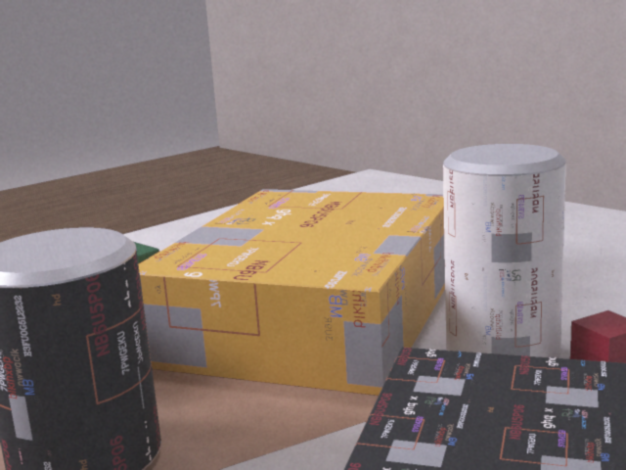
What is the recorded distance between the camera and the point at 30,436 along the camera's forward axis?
0.360 metres

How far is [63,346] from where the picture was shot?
348mm

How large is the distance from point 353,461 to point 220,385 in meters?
0.205

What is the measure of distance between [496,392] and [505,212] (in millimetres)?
134

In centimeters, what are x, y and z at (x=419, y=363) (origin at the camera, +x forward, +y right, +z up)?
(34.9, 4.5, -5.5)

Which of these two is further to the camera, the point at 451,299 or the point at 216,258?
the point at 216,258

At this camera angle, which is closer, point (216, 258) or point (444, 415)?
point (444, 415)

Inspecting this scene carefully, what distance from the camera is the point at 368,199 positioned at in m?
0.614

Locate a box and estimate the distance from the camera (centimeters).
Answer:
(298,289), 44.6 centimeters

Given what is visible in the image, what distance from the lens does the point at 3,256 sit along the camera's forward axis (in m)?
0.366

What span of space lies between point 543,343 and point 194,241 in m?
0.228

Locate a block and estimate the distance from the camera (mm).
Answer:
(599, 338), 443 mm

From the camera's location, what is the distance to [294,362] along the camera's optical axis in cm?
46.1

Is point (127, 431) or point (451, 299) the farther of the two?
point (451, 299)

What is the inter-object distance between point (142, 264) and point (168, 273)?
0.027 meters

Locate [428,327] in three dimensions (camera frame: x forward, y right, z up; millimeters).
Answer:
(534, 76, -60)

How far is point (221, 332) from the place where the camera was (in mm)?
472

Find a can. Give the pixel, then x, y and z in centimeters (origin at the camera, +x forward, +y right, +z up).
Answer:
[504,249], at (43.5, 10.2, -0.8)

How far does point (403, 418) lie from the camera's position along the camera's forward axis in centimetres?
30.6

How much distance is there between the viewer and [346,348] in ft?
1.465
